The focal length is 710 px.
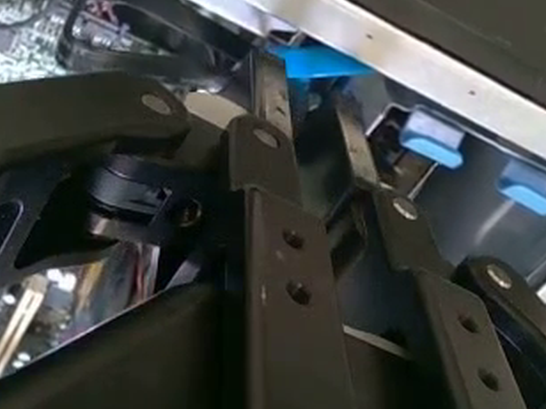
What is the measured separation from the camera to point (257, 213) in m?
0.098

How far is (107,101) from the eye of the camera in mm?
106

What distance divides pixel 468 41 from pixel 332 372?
96 millimetres

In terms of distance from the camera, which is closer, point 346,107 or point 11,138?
point 11,138

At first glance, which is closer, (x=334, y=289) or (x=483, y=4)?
(x=334, y=289)

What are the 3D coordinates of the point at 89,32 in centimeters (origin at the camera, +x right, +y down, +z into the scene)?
(-8.2, -7.7, 30.7)

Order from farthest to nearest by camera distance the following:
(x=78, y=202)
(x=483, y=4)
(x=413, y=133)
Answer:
(x=413, y=133) > (x=483, y=4) > (x=78, y=202)

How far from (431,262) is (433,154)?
69 mm

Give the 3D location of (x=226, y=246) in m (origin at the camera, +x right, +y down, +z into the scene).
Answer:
(-0.006, 0.006, 0.097)

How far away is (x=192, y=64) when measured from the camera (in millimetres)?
319

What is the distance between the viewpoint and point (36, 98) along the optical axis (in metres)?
0.097

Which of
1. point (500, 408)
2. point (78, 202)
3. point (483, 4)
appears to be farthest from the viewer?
point (483, 4)

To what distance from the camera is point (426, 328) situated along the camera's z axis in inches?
3.72

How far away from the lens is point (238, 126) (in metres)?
0.122

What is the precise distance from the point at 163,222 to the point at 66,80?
0.027 meters

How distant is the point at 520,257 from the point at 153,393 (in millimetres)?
173

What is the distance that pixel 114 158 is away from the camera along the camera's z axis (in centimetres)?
10.4

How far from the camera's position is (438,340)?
0.299 ft

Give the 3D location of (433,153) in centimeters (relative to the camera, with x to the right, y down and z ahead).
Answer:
(4.1, -1.3, 17.9)

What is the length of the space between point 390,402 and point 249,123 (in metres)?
0.057

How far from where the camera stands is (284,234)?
97mm

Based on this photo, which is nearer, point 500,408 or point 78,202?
point 500,408

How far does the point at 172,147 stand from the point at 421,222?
0.046m
